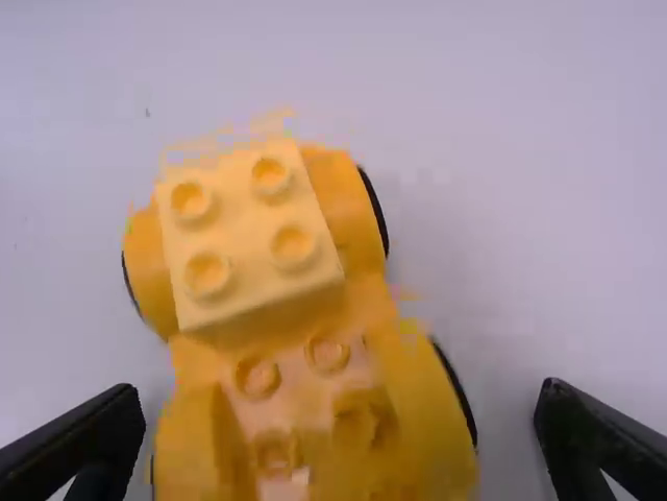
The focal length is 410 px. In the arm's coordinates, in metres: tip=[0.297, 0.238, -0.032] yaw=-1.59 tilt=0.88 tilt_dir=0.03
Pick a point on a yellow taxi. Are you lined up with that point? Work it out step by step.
Yellow taxi: pixel (417, 428)
Spot straight below the gripper: (337, 405)
Error right in the image ≈ 0.015 m
Error up in the image ≈ -0.006 m
Image right, in the arm's axes = (cos(yaw), sin(yaw)) = (cos(-1.59), sin(-1.59)) = (-0.019, -1.000)
Image up, in the arm's axes = (-sin(yaw), cos(yaw)) = (1.000, -0.019)
Move = error right × image right + error up × image up = 0.015 × (-0.019, -1.000) + (-0.006) × (1.000, -0.019) = (-0.006, -0.015) m
Target = tip + move = (0.297, 0.238) + (-0.006, -0.015) = (0.291, 0.223) m
Distance to move = √((-0.006)² + (-0.015)²) = 0.016 m
Lined up (within 0.02 m)? 0.016 < 0.02, so yes
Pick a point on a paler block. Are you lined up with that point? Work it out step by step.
Paler block: pixel (250, 235)
Spot straight below the gripper: (337, 405)
Error right in the image ≈ -0.016 m
Error up in the image ≈ 0.030 m
Image right, in the arm's axes = (cos(yaw), sin(yaw)) = (cos(-1.59), sin(-1.59)) = (-0.019, -1.000)
Image up, in the arm's axes = (-sin(yaw), cos(yaw)) = (1.000, -0.019)
Move = error right × image right + error up × image up = -0.016 × (-0.019, -1.000) + 0.030 × (1.000, -0.019) = (0.030, 0.015) m
Target = tip + move = (0.297, 0.238) + (0.030, 0.015) = (0.327, 0.253) m
Distance to move = √(0.030² + 0.015²) = 0.034 m
Lined up (within 0.02 m)? 0.034 ≥ 0.02, so no
